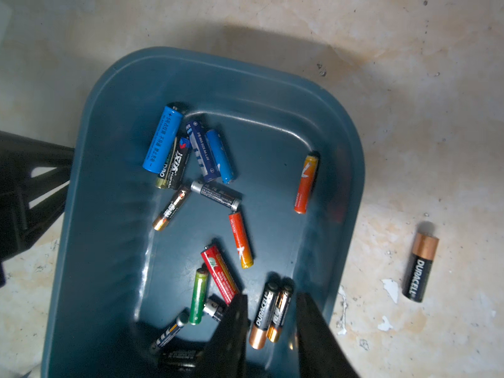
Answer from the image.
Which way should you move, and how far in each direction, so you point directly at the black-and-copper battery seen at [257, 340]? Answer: Translate 0.8 cm to the left and 9.6 cm down.
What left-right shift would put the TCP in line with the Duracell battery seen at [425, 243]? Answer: 11.7 cm to the right, roughly.
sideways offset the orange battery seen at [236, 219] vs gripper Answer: 2.6 cm to the left.
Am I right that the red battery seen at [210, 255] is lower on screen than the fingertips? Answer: No.
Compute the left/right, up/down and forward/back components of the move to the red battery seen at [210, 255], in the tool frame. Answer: The hand-frame displacement from the fingertips to the red battery seen at [210, 255] is 4.6 cm to the left, 3.6 cm down and 6.8 cm forward.
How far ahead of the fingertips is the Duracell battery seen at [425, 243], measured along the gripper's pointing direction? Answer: About 6.3 cm.
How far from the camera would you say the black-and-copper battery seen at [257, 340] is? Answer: It's 17.4 cm away.
